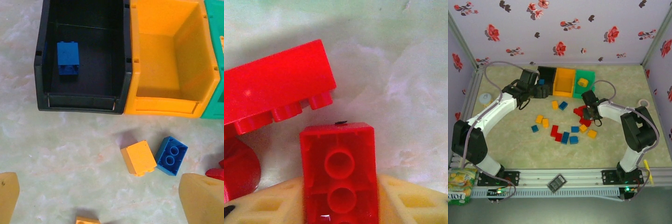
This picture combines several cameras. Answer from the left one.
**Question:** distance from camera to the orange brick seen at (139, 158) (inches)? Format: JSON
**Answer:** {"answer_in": 9.8}

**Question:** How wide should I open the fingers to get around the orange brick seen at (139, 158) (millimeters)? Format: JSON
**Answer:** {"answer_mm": 40}

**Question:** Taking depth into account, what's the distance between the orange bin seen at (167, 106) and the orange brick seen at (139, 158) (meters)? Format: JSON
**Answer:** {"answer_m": 0.086}

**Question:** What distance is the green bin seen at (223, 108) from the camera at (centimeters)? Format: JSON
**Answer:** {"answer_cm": 27.5}

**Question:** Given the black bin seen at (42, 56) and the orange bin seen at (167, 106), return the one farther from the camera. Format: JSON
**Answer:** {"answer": "orange bin"}

